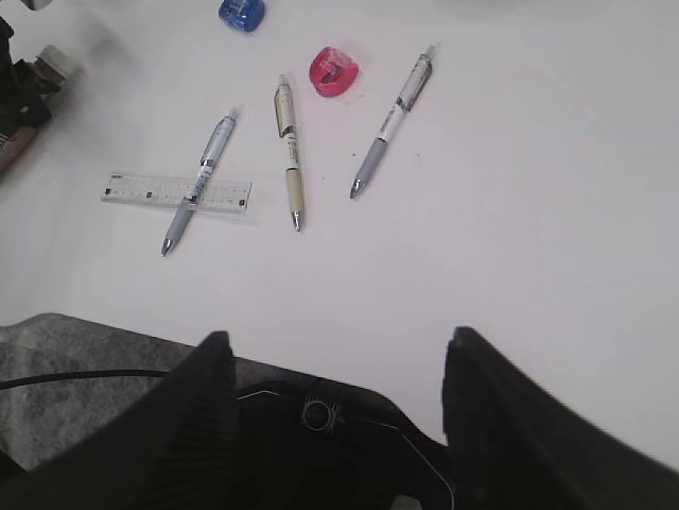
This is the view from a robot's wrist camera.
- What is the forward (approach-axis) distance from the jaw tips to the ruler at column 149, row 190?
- 0.366 m
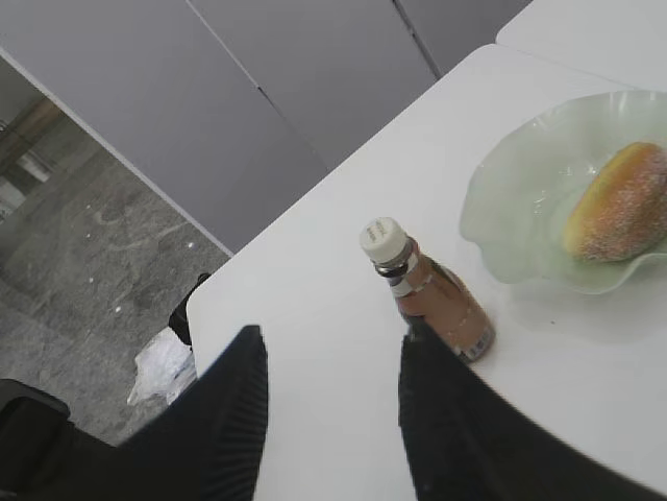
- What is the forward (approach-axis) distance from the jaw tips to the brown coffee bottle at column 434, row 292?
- 0.240 m
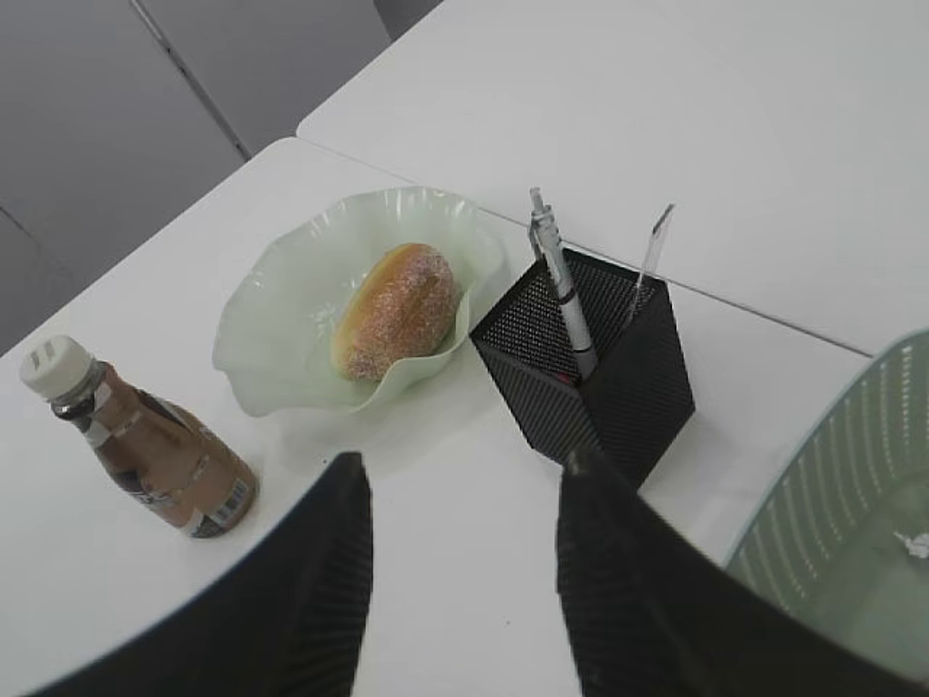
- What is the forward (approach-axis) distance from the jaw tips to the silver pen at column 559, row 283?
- 0.246 m
